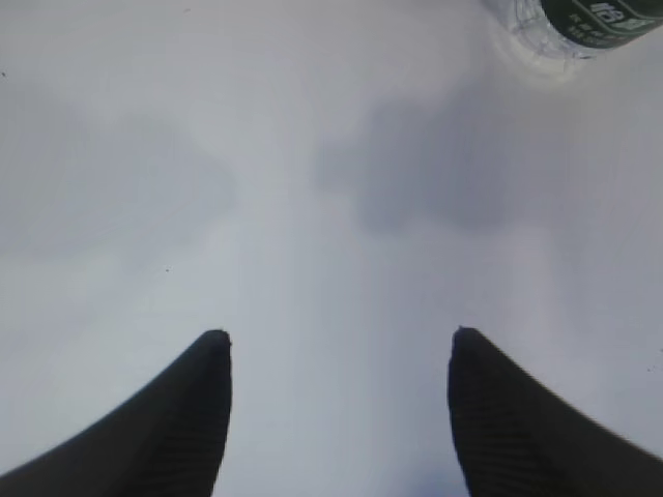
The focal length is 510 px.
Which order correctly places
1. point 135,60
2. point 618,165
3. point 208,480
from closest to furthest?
point 208,480, point 135,60, point 618,165

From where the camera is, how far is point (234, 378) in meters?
0.253

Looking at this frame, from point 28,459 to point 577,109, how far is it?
1.054 ft

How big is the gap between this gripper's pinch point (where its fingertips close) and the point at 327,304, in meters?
0.135

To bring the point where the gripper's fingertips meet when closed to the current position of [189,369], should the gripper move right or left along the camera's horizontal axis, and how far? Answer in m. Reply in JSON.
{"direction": "left", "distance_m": 0.029}

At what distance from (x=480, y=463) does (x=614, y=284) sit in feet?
0.671

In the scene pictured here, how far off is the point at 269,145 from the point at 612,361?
209 mm

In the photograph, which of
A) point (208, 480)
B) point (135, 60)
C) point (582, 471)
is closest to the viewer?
point (582, 471)

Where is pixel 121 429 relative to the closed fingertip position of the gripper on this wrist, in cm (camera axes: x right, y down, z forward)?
(-3.4, -0.2, -4.3)

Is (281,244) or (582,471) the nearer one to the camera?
(582,471)

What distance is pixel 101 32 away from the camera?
0.241m

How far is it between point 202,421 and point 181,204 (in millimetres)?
166

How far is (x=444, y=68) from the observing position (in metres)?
0.254

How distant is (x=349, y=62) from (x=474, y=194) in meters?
0.091

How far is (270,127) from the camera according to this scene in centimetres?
24.9

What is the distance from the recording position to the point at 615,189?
0.264m

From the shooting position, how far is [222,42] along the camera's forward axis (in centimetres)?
24.6

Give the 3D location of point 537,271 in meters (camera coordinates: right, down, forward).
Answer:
(0.105, 0.021, 0.263)

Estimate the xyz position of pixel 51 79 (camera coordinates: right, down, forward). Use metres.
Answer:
(-0.131, -0.071, 0.241)

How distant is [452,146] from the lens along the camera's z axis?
0.841 feet

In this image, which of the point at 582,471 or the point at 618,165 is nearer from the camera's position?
the point at 582,471

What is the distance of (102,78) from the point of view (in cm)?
24.2

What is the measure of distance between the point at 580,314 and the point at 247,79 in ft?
0.678

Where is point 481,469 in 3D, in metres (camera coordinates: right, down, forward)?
(0.029, 0.046, 0.099)

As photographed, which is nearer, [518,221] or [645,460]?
[645,460]

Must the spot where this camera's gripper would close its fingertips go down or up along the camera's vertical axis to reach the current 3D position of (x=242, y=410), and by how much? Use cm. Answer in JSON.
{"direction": "down", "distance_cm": 5.7}

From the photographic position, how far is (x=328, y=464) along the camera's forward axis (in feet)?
0.850
